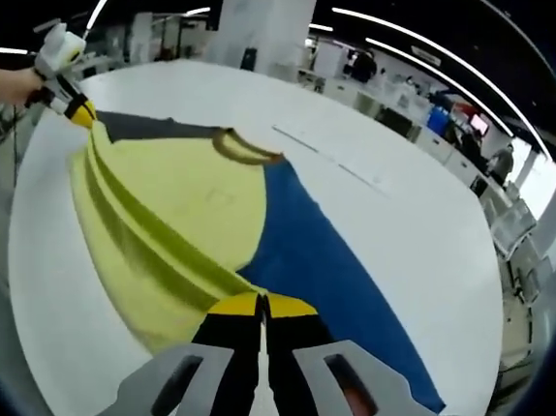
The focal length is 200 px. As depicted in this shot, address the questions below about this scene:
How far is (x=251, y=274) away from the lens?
7.21 inches

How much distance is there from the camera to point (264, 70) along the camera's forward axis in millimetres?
2348

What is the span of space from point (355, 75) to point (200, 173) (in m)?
4.159

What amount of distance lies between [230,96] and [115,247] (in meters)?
0.583

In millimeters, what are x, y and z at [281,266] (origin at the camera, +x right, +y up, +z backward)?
(4, -58, -198)

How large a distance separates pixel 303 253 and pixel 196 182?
0.163 meters

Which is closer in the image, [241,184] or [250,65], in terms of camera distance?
[241,184]

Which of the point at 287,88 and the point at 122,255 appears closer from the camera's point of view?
the point at 122,255

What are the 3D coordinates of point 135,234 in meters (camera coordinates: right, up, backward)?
(-0.138, -0.027, -0.164)

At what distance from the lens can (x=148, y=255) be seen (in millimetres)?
156

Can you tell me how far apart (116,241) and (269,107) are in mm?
532

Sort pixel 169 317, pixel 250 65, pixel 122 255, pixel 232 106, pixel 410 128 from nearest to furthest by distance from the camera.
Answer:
pixel 169 317 → pixel 122 255 → pixel 232 106 → pixel 250 65 → pixel 410 128

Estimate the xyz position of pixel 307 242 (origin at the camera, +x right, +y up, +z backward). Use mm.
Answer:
(33, -39, -228)

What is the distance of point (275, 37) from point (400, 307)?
3.085m

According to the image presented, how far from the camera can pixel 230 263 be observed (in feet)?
0.602

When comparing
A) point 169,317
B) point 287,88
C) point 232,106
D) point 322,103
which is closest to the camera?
point 169,317

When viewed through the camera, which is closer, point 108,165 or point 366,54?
point 108,165

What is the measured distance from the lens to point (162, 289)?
14.5cm

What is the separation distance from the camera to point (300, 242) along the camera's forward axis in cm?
22.6

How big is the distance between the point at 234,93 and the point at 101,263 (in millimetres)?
654

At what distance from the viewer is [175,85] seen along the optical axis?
2.016 feet

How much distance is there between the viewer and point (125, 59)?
3.174 meters

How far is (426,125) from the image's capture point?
5.434 ft
